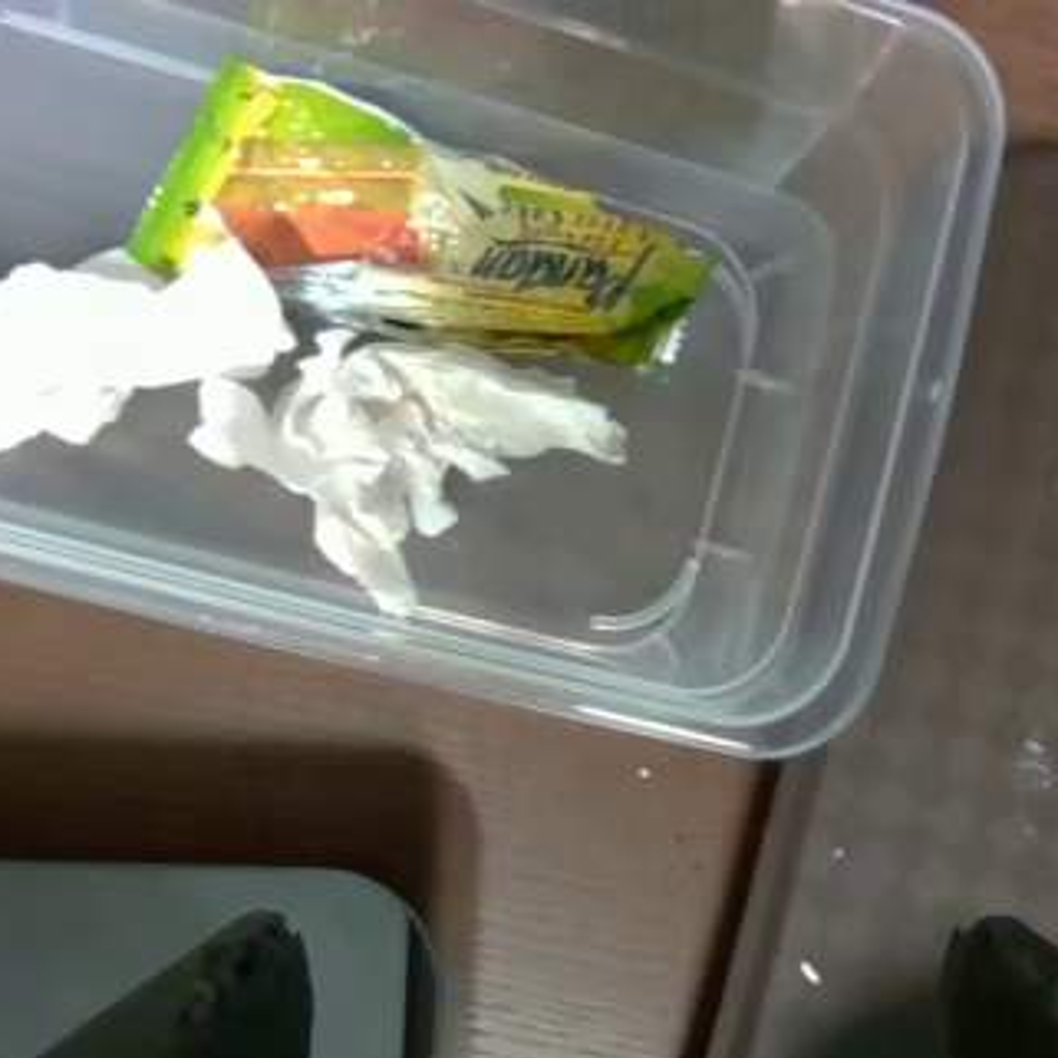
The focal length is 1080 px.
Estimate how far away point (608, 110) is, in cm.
26.9
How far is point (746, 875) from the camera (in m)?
0.28
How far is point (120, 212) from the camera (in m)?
0.27
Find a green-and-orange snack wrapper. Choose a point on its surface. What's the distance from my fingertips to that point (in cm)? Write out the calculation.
Where the fingertips would meet: pixel (614, 974), depth ≈ 9.5 cm
Green-and-orange snack wrapper: pixel (436, 248), depth ≈ 25.7 cm
Forward = object depth - fingertip depth = 25.7 - 9.5 = 16.2 cm
Right of the fingertips ≈ -4.4 cm
Down from the fingertips ≈ -11.7 cm
Total distance = √(forward² + right² + down²) = √(16.2² + (-4.4)² + (-11.7)²) = 20.5 cm
